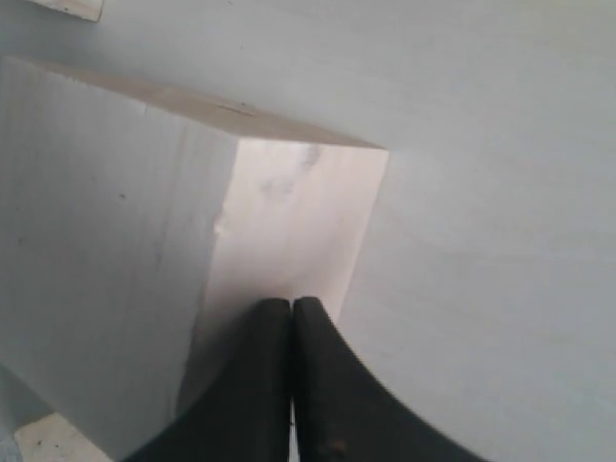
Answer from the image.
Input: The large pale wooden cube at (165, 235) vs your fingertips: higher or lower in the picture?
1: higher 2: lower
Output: 1
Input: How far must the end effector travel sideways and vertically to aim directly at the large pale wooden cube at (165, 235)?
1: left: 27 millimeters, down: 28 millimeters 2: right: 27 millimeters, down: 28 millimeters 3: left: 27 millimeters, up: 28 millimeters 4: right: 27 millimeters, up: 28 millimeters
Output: 3
